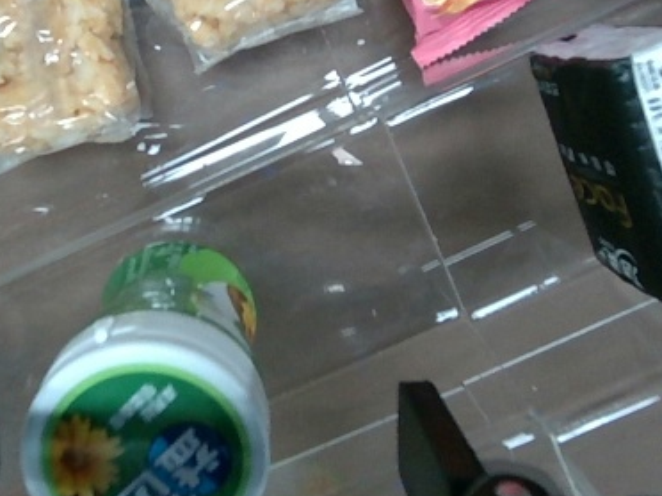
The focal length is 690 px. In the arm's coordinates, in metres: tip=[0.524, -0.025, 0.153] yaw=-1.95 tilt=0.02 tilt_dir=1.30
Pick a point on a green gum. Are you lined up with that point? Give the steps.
Green gum: pixel (145, 447)
Spot straight below the gripper: (203, 389)
Offset right in the picture: about -0.012 m
Offset up in the picture: about -0.009 m
Picture right, in the arm's axes = (cos(yaw), sin(yaw)) = (cos(-1.95), sin(-1.95)) = (-0.370, -0.929)
Picture up, in the arm's axes = (-sin(yaw), cos(yaw)) = (0.929, -0.370)
Move = offset right * picture right + offset up * picture up = -0.012 * (-0.370, -0.929) + (-0.009) * (0.929, -0.370) = (-0.004, 0.014) m
Goal = tip + move = (0.524, -0.025) + (-0.004, 0.014) = (0.520, -0.011) m
Length of the move = sqrt((-0.004)^2 + 0.014^2) = 0.015 m
Lined up (within 0.02 m)? 0.015 < 0.02, so yes
